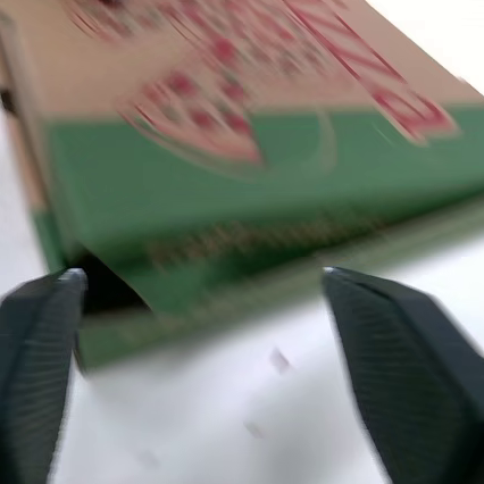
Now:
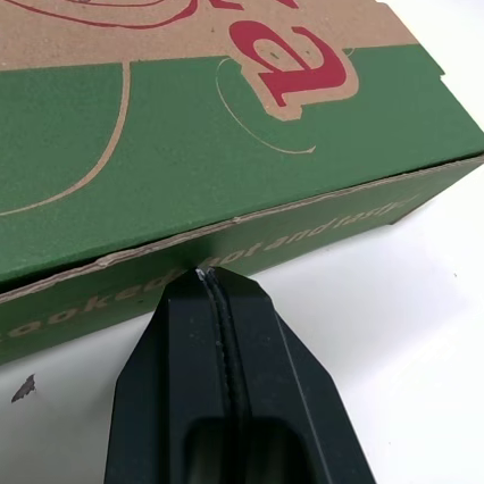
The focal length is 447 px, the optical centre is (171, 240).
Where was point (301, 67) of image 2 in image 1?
[420, 117]
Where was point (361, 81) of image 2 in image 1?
[458, 125]
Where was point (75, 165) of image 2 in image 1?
[317, 160]
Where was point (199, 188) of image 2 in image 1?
[382, 176]
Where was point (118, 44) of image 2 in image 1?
[315, 101]
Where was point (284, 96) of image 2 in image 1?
[414, 132]
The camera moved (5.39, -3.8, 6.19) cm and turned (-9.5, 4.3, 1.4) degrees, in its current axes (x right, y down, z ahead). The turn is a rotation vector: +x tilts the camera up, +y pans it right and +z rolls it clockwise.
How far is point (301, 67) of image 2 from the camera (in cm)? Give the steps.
Match in image 1: (420, 117)
Lens distortion: small
With the camera's turn undone = (420, 117) rotated by (9.5, -4.3, -1.4) degrees = (387, 33)
Shift in x = 387 - 301 = 86 px
Pixels from centre = 387 - 171 = 216 px
Depth = (focal length × move right - pixels from centre × move ahead) / shift = (447 × 5.39 - 216 × 6.19) / 86 = (2409.33 - 1337.04) / 86 = 1072.29 / 86 = 12.5 cm
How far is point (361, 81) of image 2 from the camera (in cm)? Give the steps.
Match in image 1: (458, 125)
Lens distortion: small
With the camera's turn undone = (458, 125) rotated by (9.5, -4.3, -1.4) degrees = (424, 42)
Shift in x = 424 - 361 = 63 px
Pixels from centre = 424 - 171 = 253 px
Depth = (focal length × move right - pixels from centre × move ahead) / shift = (447 × 5.39 - 253 × 6.19) / 63 = (2409.33 - 1566.07) / 63 = 843.26 / 63 = 13.4 cm
